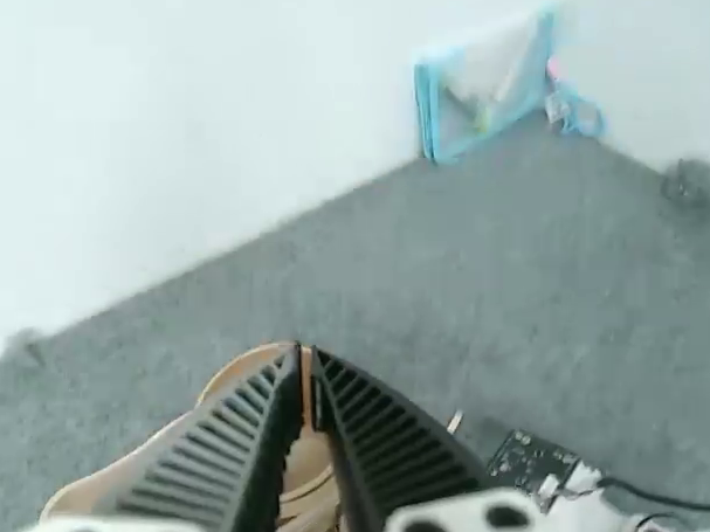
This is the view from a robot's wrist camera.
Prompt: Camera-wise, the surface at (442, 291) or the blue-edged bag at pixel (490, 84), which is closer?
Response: surface at (442, 291)

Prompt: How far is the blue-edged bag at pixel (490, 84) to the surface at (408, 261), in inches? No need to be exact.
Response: 11

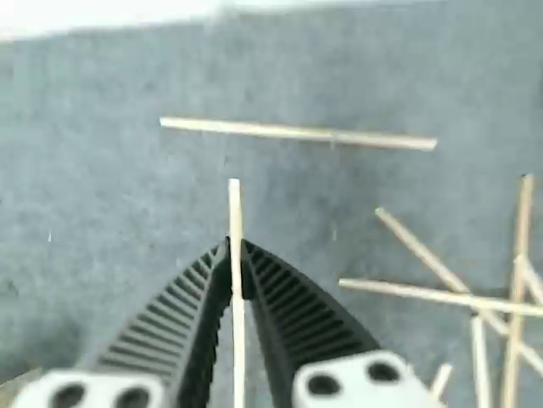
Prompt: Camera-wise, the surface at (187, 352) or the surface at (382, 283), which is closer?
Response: surface at (187, 352)

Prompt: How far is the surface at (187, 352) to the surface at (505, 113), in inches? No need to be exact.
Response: 11

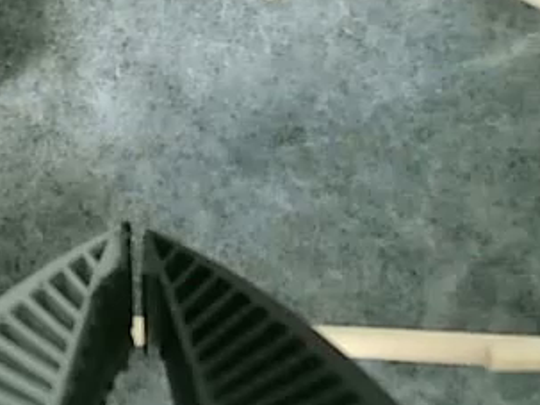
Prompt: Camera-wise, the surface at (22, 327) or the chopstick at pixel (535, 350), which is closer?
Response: surface at (22, 327)

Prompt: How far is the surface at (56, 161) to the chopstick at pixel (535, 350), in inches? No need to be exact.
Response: 4

